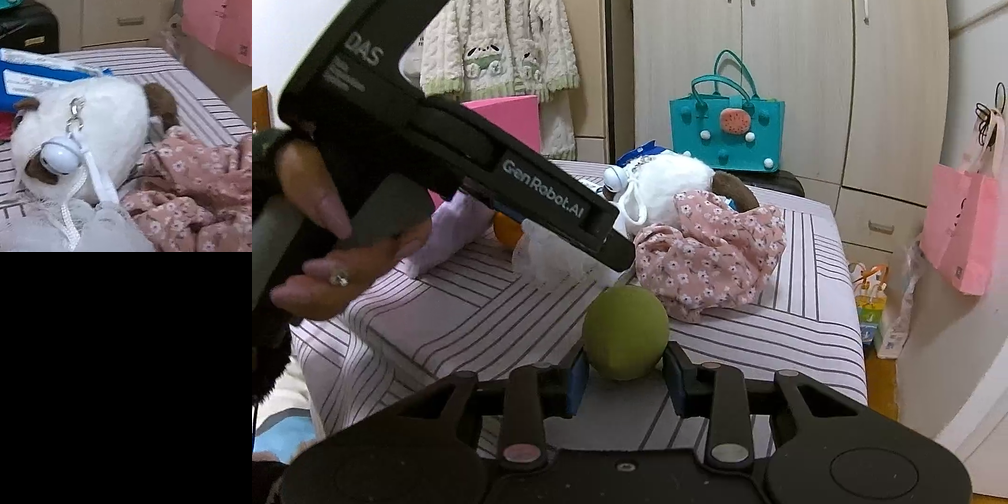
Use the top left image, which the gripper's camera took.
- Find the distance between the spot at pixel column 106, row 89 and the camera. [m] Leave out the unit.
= 0.199
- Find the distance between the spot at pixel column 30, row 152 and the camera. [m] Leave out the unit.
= 0.177
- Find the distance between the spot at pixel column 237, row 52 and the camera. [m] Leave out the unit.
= 0.870
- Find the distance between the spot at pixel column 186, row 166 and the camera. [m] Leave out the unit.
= 0.183
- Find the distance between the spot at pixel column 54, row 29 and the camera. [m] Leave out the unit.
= 0.861
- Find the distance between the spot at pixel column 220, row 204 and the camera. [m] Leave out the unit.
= 0.175
